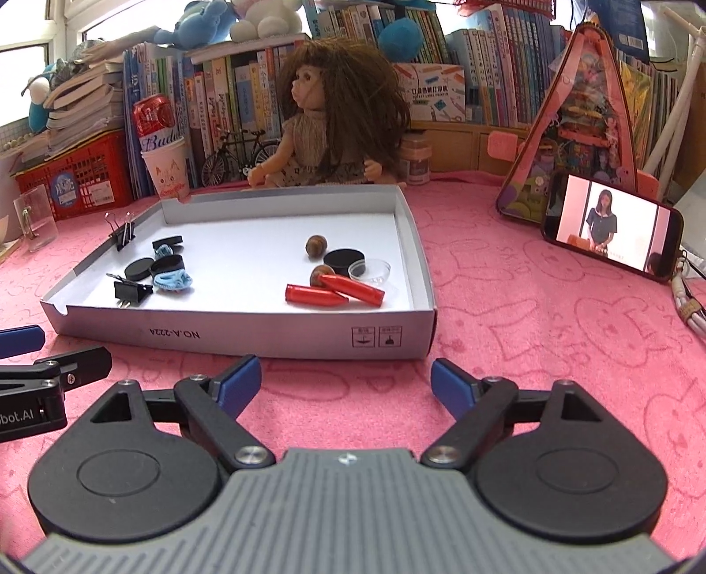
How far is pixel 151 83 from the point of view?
422 millimetres

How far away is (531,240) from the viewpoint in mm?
305

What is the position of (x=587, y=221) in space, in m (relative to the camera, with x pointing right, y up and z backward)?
(0.246, 0.061, -0.270)

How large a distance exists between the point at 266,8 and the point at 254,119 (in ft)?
0.731

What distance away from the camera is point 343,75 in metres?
0.337

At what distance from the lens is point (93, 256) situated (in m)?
0.250

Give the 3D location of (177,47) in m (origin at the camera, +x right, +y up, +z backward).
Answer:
(-0.321, 0.436, -0.437)

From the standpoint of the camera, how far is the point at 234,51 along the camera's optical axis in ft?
1.398

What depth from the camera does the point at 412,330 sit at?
167 millimetres

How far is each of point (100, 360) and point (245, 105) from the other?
1.629ft

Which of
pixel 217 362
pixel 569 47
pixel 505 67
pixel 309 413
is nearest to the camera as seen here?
pixel 309 413

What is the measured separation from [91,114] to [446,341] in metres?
0.666

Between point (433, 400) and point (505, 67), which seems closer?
point (433, 400)

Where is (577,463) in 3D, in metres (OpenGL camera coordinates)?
(0.044, -0.035, -0.044)

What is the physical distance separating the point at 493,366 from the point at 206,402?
0.508 ft

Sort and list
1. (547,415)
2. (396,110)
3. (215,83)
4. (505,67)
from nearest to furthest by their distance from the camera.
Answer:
1. (547,415)
2. (396,110)
3. (505,67)
4. (215,83)

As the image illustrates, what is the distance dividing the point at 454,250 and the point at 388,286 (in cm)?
8.9

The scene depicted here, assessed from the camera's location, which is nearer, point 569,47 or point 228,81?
point 569,47

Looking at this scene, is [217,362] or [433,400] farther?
[217,362]

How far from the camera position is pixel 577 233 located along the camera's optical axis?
0.279 meters

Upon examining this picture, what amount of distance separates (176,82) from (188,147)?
127mm

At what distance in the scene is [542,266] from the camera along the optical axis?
0.262 meters

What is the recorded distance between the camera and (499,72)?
16.50 inches
